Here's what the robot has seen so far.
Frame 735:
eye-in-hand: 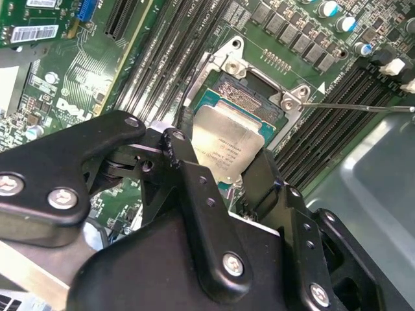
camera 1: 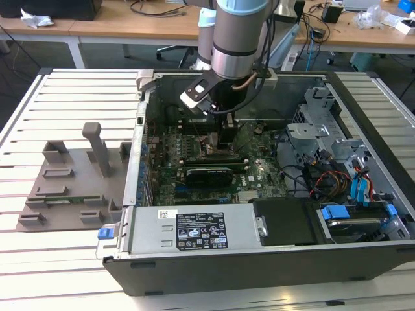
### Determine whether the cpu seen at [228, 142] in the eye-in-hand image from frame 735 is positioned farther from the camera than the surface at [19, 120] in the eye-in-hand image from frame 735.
No

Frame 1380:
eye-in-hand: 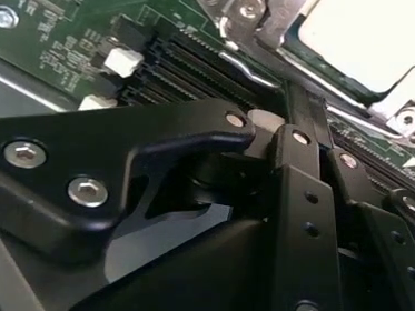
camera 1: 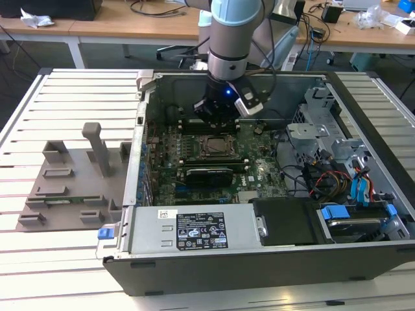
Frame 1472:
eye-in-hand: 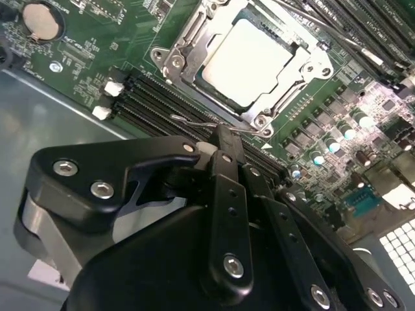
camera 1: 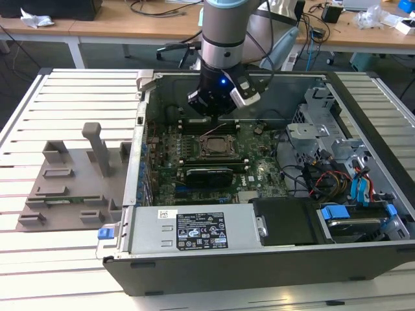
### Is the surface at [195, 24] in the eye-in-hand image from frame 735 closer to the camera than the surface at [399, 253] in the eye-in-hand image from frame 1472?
Yes

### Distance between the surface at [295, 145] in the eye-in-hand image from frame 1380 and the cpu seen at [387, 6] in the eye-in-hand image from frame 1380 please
5.6 centimeters

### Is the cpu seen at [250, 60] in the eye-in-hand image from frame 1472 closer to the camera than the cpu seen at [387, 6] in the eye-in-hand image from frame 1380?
No

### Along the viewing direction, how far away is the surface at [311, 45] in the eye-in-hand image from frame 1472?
15.8 centimeters

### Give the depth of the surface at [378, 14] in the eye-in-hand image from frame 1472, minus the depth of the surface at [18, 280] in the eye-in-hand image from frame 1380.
7.6 centimeters

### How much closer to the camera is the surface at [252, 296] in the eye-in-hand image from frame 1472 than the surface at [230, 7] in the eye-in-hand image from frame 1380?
7.6 centimeters

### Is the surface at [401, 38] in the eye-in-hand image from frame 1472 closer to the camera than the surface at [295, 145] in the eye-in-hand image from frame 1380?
No

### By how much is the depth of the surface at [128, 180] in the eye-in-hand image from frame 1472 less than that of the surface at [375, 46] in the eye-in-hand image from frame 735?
7.8 centimeters

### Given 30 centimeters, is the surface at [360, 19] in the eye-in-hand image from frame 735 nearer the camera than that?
Yes

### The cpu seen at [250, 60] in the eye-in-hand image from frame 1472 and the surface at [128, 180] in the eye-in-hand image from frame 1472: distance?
11.3 centimeters

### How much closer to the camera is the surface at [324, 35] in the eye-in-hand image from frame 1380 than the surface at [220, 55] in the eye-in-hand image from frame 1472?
2.1 centimeters

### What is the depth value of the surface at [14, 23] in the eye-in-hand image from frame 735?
10.3 centimeters

